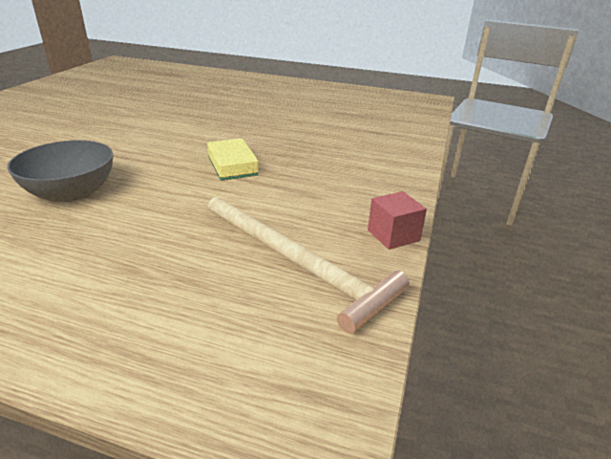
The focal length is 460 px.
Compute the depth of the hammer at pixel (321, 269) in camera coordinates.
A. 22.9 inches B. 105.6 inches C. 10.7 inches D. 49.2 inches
A.
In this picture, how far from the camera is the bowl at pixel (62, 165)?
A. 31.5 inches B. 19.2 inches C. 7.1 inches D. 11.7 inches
A.
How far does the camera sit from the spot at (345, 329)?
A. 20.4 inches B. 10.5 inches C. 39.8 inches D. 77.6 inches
A.
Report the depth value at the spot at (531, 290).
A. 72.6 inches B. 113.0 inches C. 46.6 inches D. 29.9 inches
A.
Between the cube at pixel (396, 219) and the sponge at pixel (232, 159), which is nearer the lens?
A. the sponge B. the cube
B.
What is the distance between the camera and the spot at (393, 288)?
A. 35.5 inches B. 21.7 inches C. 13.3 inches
B.
